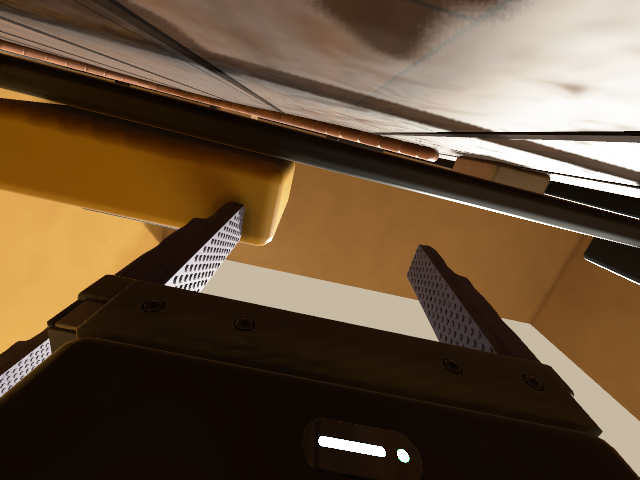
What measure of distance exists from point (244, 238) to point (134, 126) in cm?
10.7

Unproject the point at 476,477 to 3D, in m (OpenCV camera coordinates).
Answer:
(0.025, 0.038, 0.046)

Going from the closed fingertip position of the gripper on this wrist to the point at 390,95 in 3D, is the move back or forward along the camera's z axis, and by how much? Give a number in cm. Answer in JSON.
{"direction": "back", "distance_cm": 4.4}

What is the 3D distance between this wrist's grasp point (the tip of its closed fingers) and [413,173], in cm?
8.6

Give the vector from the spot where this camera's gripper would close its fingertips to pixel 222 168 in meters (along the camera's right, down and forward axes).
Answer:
(-0.064, -0.044, -0.012)

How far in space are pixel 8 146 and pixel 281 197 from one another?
0.516 ft

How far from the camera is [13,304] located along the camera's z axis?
161.2 centimetres

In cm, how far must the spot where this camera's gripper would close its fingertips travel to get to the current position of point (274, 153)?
7.9

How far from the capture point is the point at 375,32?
7.0cm

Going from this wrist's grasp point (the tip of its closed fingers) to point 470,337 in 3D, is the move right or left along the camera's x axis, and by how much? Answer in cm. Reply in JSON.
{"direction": "right", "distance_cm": 5.3}

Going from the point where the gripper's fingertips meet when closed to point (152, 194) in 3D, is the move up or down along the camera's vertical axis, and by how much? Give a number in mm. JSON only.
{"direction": "up", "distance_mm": 29}

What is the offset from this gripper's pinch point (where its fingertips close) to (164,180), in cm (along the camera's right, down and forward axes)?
(-9.9, -3.7, -1.1)

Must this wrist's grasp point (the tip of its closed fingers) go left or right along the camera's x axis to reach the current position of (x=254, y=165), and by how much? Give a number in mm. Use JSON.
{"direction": "left", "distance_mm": 45}

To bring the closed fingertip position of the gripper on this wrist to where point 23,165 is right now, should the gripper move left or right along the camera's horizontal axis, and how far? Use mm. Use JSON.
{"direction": "left", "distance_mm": 179}

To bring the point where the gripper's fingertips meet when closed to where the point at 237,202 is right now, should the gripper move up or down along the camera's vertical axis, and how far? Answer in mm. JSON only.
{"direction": "up", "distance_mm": 24}

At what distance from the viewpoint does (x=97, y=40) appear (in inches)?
9.01

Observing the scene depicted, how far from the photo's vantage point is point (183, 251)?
0.111 metres

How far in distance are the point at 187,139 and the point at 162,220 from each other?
59 millimetres

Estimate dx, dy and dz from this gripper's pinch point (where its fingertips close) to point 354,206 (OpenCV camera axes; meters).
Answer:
(0.373, -0.368, 3.003)

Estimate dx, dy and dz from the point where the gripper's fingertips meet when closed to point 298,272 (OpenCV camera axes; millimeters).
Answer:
(-261, 385, 3270)
